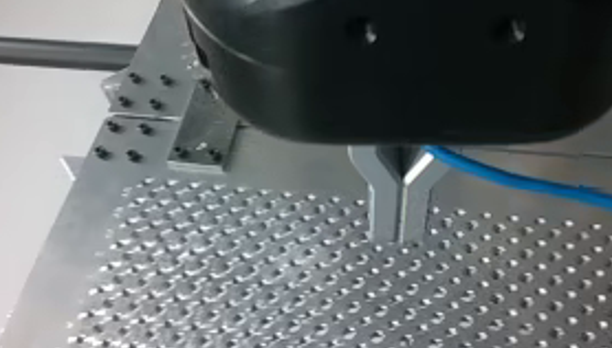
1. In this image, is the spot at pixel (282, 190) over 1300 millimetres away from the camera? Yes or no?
no
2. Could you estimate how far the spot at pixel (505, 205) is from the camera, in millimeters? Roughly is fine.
511
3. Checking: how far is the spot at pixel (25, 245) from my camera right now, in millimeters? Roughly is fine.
1373
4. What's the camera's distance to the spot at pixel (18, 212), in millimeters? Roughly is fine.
1426
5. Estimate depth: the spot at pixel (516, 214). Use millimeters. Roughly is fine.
504
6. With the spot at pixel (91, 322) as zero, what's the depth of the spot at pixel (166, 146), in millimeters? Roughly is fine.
95
